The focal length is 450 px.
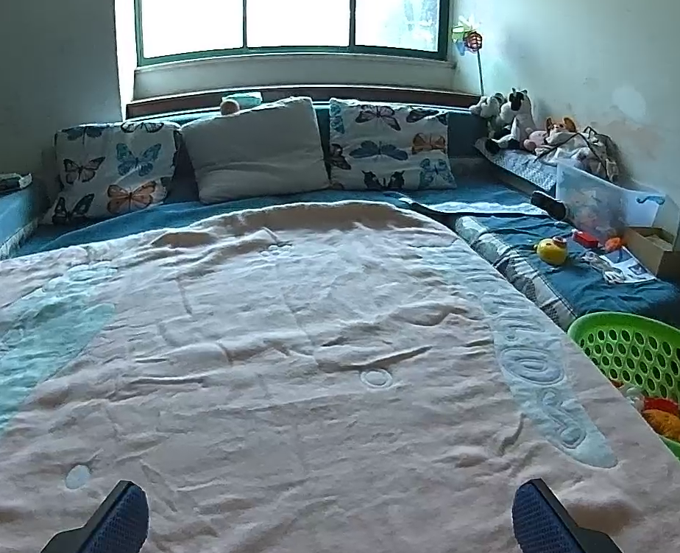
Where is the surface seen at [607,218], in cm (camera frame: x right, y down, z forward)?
(102.6, -26.6, 153.2)

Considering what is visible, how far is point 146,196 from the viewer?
176.8cm

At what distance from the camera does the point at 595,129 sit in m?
1.811

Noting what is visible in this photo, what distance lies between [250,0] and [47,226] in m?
1.902

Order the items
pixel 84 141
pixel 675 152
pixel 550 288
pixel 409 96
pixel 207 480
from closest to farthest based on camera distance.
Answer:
pixel 207 480 → pixel 550 288 → pixel 675 152 → pixel 84 141 → pixel 409 96

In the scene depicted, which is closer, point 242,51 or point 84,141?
point 84,141

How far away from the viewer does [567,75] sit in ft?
6.274

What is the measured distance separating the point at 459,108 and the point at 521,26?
64.9 cm

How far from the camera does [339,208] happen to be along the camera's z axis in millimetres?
671

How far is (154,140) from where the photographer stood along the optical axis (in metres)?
1.834

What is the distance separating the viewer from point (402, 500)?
246 millimetres

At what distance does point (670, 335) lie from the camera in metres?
0.502

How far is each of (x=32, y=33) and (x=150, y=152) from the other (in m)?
0.964

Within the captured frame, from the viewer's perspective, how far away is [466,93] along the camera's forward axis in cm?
265.0

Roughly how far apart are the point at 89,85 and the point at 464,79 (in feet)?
7.377

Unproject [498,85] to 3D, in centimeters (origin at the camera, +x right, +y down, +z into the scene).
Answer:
(94.4, -118.9, 246.1)

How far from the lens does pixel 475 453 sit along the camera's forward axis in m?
0.279

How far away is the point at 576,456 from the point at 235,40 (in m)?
2.979

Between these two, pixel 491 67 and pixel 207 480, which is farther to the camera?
pixel 491 67

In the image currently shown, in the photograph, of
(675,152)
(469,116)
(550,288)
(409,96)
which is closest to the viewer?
(550,288)

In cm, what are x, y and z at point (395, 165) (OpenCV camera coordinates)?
(25.8, -52.5, 207.6)

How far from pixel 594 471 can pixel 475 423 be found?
9.8 centimetres
